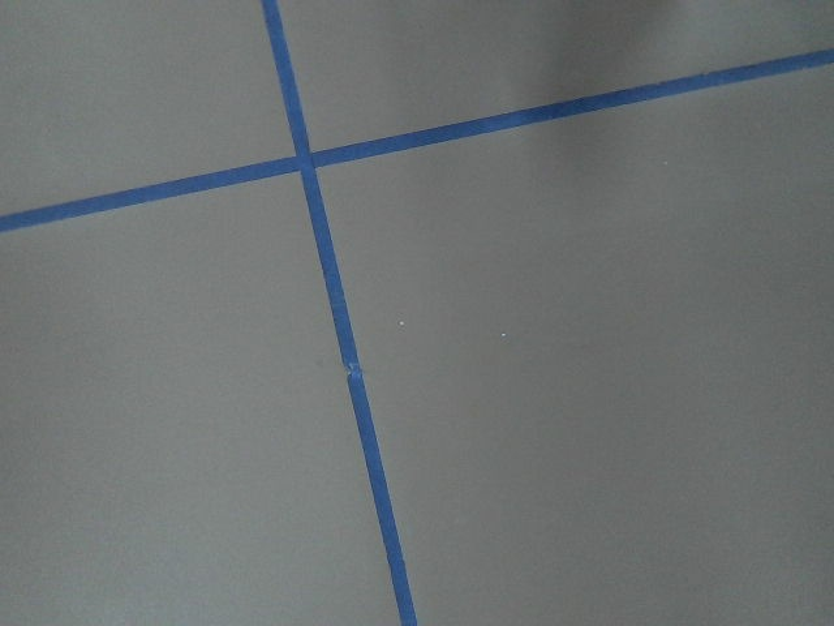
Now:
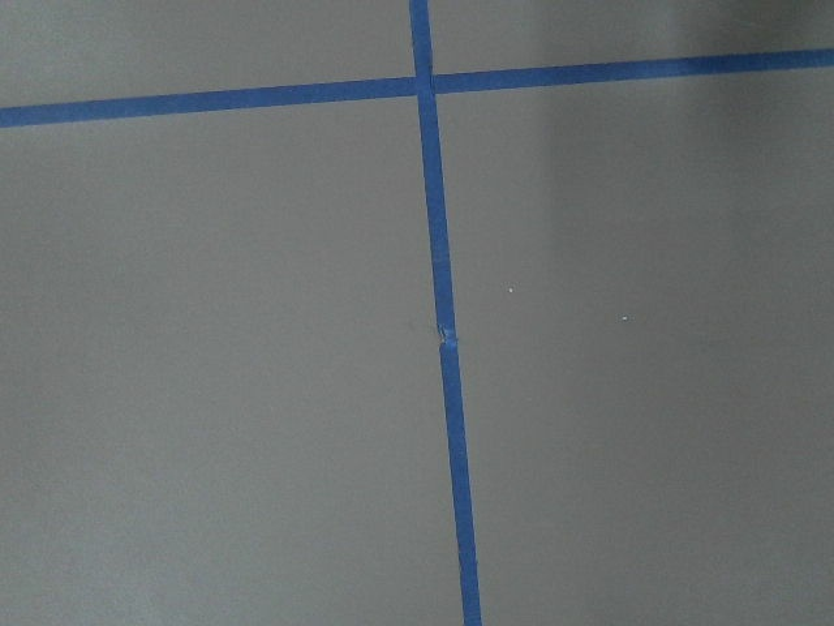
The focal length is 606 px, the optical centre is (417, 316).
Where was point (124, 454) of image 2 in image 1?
[88, 504]
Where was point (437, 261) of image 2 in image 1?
[335, 307]
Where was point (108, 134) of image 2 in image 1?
[45, 237]
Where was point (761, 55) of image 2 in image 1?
[589, 98]
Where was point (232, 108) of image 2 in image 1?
[146, 202]
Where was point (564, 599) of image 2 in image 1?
[485, 584]
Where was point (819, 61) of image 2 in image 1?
[639, 97]
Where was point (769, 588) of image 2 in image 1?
[665, 554]
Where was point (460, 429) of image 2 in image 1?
[374, 448]
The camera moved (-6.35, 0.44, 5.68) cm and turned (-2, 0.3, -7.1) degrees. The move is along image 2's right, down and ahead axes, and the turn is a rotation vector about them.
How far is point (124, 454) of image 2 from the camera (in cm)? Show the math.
Match in image 1: (88, 504)
Lens distortion: small
Without the rotation = (88, 504) rotated by (2, -0.3, 7.1) degrees = (68, 440)
Parallax in x = 68 - 124 = -56 px
Pixels from centre = 68 - 417 = -349 px
Depth = (focal length * move right - pixels from centre * move ahead) / parallax = (606 * (-6.35) - (-349) * 5.68) / (-56) = (-3848.1 - (-1982.32)) / (-56) = -1865.78 / (-56) = 33.3 cm
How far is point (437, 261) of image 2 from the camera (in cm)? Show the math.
Match in image 1: (335, 307)
Lens distortion: small
Without the rotation = (335, 307) rotated by (2, -0.3, 7.1) degrees = (335, 276)
Parallax in x = 335 - 437 = -102 px
Pixels from centre = 335 - 417 = -82 px
Depth = (focal length * move right - pixels from centre * move ahead) / parallax = (606 * (-6.35) - (-82) * 5.68) / (-102) = (-3848.1 - (-465.76)) / (-102) = -3382.34 / (-102) = 33.2 cm
